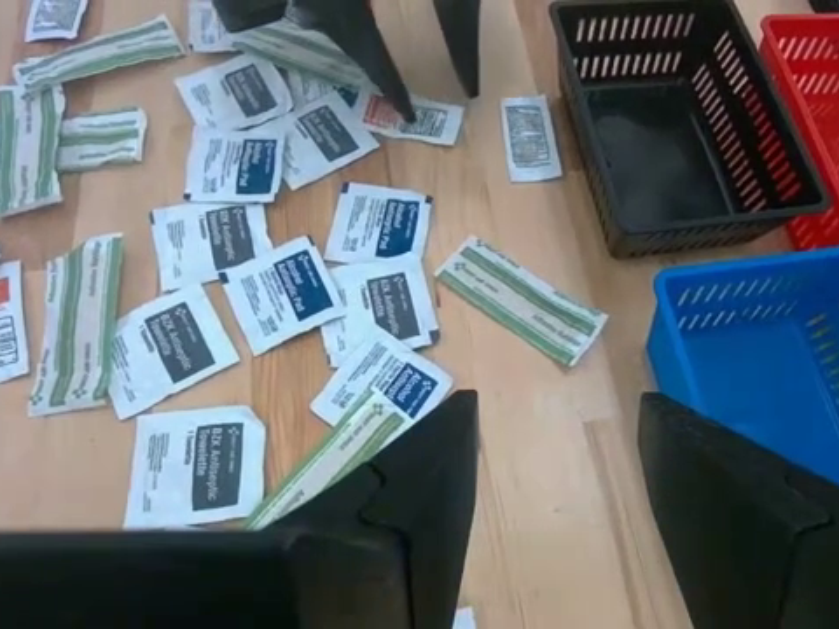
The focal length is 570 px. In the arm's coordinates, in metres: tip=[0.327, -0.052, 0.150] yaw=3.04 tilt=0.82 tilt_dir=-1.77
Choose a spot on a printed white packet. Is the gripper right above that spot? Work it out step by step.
Printed white packet: at (173, 348)
Spot straight below the gripper: (489, 515)
Error right in the image ≈ -0.153 m
Error up in the image ≈ 0.073 m
Image right, in the arm's axes = (cos(yaw), sin(yaw)) = (cos(3.04), sin(3.04)) = (-0.995, 0.101)
Image up, in the arm's axes = (-sin(yaw), cos(yaw)) = (-0.101, -0.995)
Move = error right · image right + error up · image up = -0.153 · (-0.995, 0.101) + 0.073 · (-0.101, -0.995) = (0.145, -0.088) m
Goal = tip + move = (0.327, -0.052) + (0.145, -0.088) = (0.472, -0.140) m
Distance to move = √(0.145² + (-0.088)²) = 0.170 m
Lined up (within 0.02 m)? 0.170 ≥ 0.02, so no
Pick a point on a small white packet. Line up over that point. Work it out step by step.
Small white packet: at (196, 486)
Spot straight below the gripper: (489, 515)
Error right in the image ≈ -0.129 m
Error up in the image ≈ 0.009 m
Image right, in the arm's axes = (cos(yaw), sin(yaw)) = (cos(3.04), sin(3.04)) = (-0.995, 0.101)
Image up, in the arm's axes = (-sin(yaw), cos(yaw)) = (-0.101, -0.995)
Move = error right · image right + error up · image up = -0.129 · (-0.995, 0.101) + 0.009 · (-0.101, -0.995) = (0.127, -0.022) m
Goal = tip + move = (0.327, -0.052) + (0.127, -0.022) = (0.454, -0.074) m
Distance to move = √(0.127² + (-0.022)²) = 0.129 m
Already lined up (within 0.02 m)? 0.129 ≥ 0.02, so no
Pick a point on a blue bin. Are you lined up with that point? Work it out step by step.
Blue bin: at (787, 350)
Spot straight below the gripper: (489, 515)
Error right in the image ≈ 0.156 m
Error up in the image ≈ 0.086 m
Image right, in the arm's axes = (cos(yaw), sin(yaw)) = (cos(3.04), sin(3.04)) = (-0.995, 0.101)
Image up, in the arm's axes = (-sin(yaw), cos(yaw)) = (-0.101, -0.995)
Move = error right · image right + error up · image up = 0.156 · (-0.995, 0.101) + 0.086 · (-0.101, -0.995) = (-0.164, -0.070) m
Goal = tip + move = (0.327, -0.052) + (-0.164, -0.070) = (0.163, -0.122) m
Distance to move = √((-0.164)² + (-0.070)²) = 0.178 m
Lined up (within 0.02 m)? 0.178 ≥ 0.02, so no
